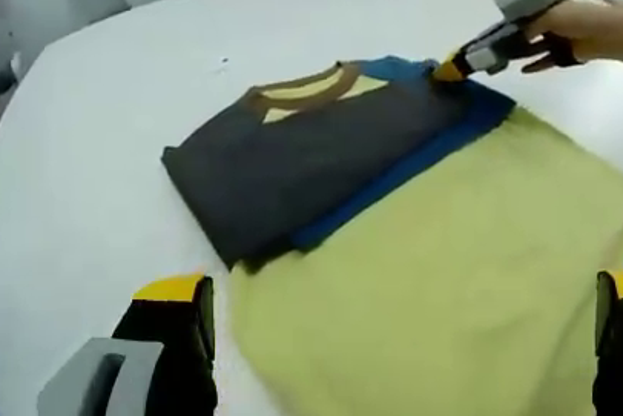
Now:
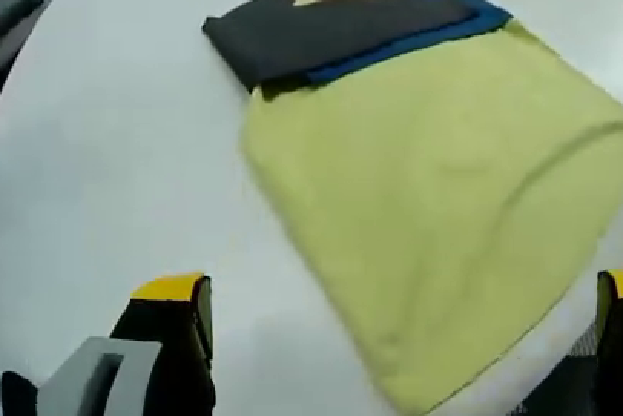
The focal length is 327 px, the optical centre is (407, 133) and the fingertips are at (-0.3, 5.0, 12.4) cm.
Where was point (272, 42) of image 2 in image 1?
[245, 188]
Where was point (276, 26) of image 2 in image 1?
[248, 161]
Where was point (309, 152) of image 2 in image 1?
[316, 349]
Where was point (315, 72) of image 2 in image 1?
[302, 231]
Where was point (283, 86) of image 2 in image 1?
[267, 253]
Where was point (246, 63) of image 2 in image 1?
[219, 225]
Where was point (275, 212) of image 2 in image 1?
out of view
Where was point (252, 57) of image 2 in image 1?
[225, 216]
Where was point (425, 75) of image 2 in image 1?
[434, 205]
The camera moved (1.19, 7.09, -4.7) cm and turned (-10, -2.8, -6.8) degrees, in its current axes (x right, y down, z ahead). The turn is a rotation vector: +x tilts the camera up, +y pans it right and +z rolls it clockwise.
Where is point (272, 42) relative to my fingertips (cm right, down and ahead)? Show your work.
In image 1: (245, 188)
Lens distortion: too large to triangulate
Estimated depth ≈ 27.5 cm
Right of the camera ≈ -12.5 cm
Down from the camera ≈ -8.4 cm
Offset = (right, down, depth) - fingertips = (-12.5, -8.4, 27.5) - (-0.3, 5.0, 12.4) = (-12.2, -13.4, 15.1) cm
Between the fingers? no
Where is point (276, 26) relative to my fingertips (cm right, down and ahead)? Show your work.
In image 1: (248, 161)
Lens distortion: too large to triangulate
Estimated depth ≈ 29.6 cm
Right of the camera ≈ -13.1 cm
Down from the camera ≈ -10.7 cm
Offset = (right, down, depth) - fingertips = (-13.1, -10.7, 29.6) - (-0.3, 5.0, 12.4) = (-12.8, -15.7, 17.2) cm
Between the fingers? no
